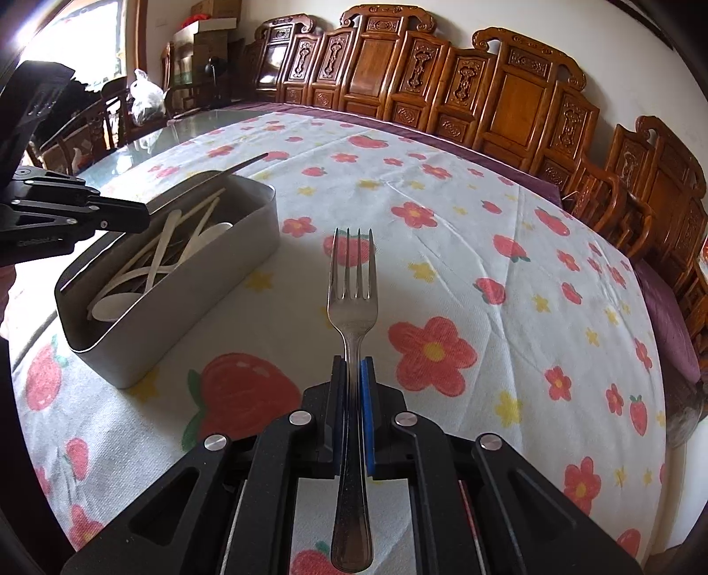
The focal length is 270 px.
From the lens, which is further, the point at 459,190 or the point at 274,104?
the point at 274,104

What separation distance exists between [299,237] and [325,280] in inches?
2.47

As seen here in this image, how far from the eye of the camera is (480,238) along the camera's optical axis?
29.4 cm

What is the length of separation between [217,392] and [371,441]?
12.6 cm

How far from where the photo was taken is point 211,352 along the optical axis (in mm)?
172

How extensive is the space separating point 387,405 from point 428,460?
3.1cm

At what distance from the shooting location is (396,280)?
0.234m

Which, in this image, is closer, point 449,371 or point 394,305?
point 449,371

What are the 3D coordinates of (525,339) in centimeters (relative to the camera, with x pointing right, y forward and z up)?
(15.3, 20.5, -3.6)

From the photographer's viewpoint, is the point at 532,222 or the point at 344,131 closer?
the point at 532,222

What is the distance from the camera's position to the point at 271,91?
128.4 centimetres

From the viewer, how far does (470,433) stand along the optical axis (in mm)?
152

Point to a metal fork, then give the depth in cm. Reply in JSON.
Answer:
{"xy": [353, 314], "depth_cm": 14.4}

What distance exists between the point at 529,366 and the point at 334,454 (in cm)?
19.3

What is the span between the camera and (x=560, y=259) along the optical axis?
0.297m

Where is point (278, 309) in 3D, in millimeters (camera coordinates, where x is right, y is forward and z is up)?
(-56, 203, -9)

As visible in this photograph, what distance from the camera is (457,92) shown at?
858 millimetres

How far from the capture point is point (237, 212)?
0.870 feet
